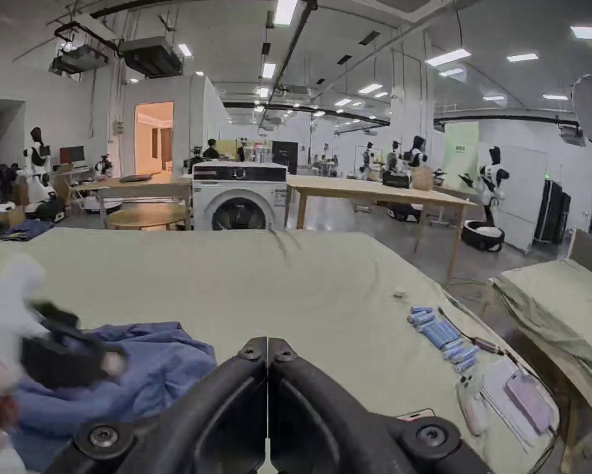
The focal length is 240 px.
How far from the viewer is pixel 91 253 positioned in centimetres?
64.6

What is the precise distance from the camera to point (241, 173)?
1.355 meters

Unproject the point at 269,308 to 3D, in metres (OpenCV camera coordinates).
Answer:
(-0.060, 0.167, 0.532)

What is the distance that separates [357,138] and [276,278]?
766.6 cm

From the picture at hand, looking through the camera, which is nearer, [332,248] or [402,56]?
[332,248]

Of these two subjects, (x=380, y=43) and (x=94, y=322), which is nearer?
(x=94, y=322)

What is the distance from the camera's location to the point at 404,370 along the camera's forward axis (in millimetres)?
378

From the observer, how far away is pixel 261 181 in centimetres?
139.6

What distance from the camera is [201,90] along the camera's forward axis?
16.761 feet

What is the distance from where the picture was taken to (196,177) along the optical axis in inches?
51.57

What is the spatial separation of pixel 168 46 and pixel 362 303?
610.6 cm

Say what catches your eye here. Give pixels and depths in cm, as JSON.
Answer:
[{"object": "blue tubes", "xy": [441, 337], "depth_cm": 45.6}]

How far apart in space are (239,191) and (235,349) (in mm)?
1129

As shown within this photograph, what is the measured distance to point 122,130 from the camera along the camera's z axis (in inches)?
185.43

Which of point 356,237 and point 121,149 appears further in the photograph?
point 121,149

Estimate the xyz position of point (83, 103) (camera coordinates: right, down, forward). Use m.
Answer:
(-5.047, -3.311, 3.525)

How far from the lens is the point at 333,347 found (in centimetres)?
43.4

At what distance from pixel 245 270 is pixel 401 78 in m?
7.131
